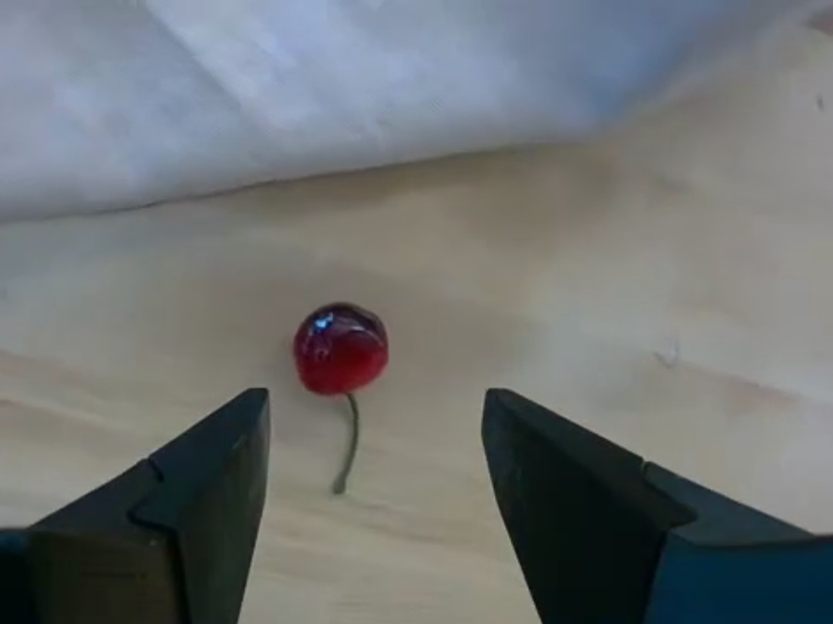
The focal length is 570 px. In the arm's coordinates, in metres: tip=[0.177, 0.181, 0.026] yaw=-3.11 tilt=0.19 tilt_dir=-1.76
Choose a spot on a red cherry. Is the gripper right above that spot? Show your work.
Red cherry: pixel (340, 350)
Spot straight below the gripper: (375, 382)
Error right in the picture ≈ -0.009 m
Error up in the picture ≈ 0.008 m
Picture right, in the arm's axes = (cos(yaw), sin(yaw)) = (cos(-3.11), sin(-3.11)) = (-1.000, -0.032)
Picture up, in the arm's axes = (-sin(yaw), cos(yaw)) = (0.032, -1.000)
Move = error right × picture right + error up × picture up = -0.009 × (-1.000, -0.032) + 0.008 × (0.032, -1.000) = (0.009, -0.008) m
New position = tip + move = (0.177, 0.181) + (0.009, -0.008) = (0.186, 0.173) m
Distance to move = √(0.009² + (-0.008)²) = 0.012 m
Lined up (within 0.02 m)? 0.012 < 0.02, so yes
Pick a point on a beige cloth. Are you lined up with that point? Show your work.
Beige cloth: pixel (296, 88)
Spot straight below the gripper: (375, 382)
Error right in the picture ≈ -0.018 m
Error up in the picture ≈ 0.067 m
Picture right, in the arm's axes = (cos(yaw), sin(yaw)) = (cos(-3.11), sin(-3.11)) = (-1.000, -0.032)
Picture up, in the arm's axes = (-sin(yaw), cos(yaw)) = (0.032, -1.000)
Move = error right × picture right + error up × picture up = -0.018 × (-1.000, -0.032) + 0.067 × (0.032, -1.000) = (0.020, -0.066) m
New position = tip + move = (0.177, 0.181) + (0.020, -0.066) = (0.197, 0.115) m
Distance to move = √(0.020² + (-0.066)²) = 0.069 m
Lined up (within 0.02 m)? 0.069 ≥ 0.02, so no
